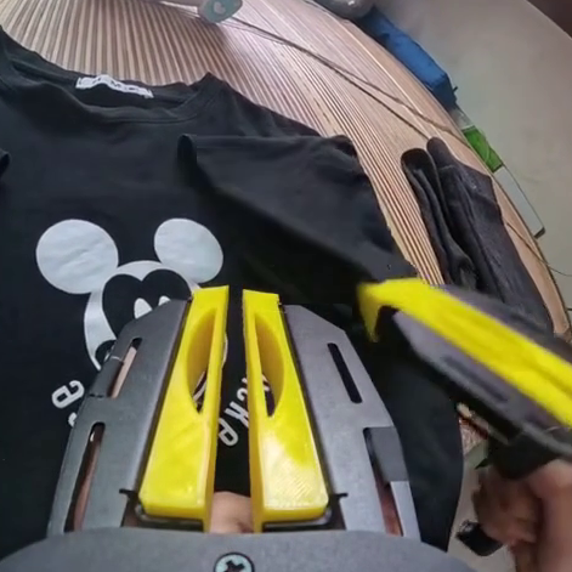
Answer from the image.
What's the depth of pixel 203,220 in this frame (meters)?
0.244 m.
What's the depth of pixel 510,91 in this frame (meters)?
1.165 m.
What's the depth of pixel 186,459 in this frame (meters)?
0.065 m.
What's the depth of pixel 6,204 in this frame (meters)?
0.158 m.
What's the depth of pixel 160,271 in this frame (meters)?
0.205 m.
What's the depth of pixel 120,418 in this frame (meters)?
0.069 m.
